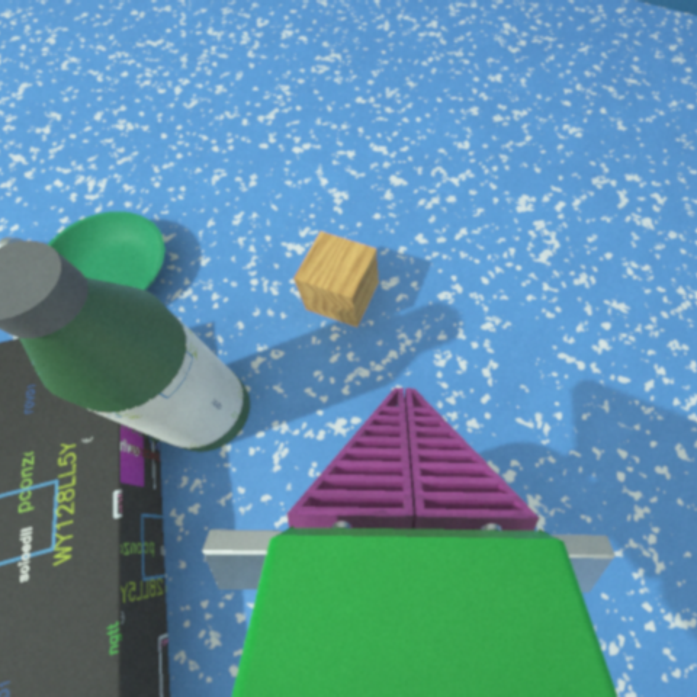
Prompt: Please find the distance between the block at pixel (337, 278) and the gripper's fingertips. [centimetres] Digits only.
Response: 13.1

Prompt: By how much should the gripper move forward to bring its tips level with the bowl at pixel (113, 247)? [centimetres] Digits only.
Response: 19.0

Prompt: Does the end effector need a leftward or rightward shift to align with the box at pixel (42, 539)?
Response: left

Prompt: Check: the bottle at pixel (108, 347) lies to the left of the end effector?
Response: Yes

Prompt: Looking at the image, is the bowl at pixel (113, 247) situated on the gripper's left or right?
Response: left

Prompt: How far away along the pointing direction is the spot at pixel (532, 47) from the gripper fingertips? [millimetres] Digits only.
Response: 411

